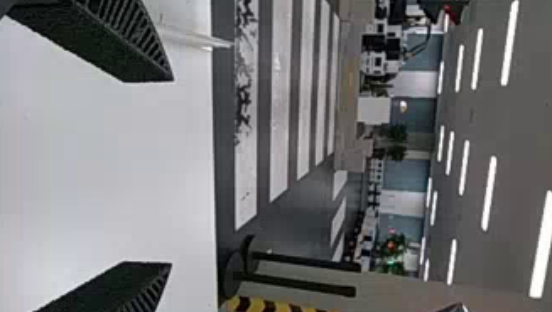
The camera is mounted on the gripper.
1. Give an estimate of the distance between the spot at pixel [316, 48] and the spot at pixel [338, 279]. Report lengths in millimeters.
2892
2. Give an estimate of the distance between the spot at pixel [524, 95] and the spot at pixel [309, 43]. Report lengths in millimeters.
2953
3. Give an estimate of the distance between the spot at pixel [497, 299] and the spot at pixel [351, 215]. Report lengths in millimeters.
7713
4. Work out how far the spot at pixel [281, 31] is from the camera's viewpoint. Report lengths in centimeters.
327.4
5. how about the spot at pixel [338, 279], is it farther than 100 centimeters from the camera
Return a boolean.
True
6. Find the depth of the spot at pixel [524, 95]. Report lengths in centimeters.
464.7
